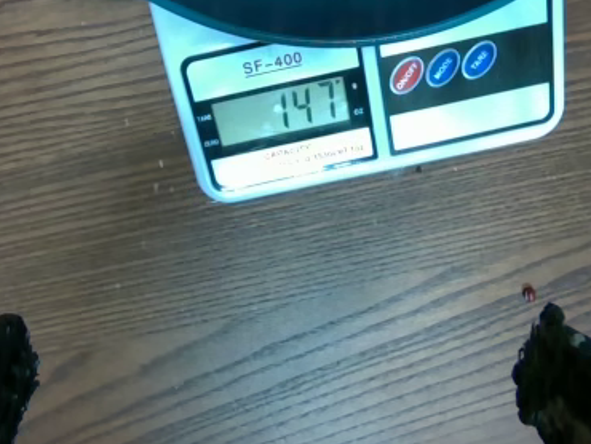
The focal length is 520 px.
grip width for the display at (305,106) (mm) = 17
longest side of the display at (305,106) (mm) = 52
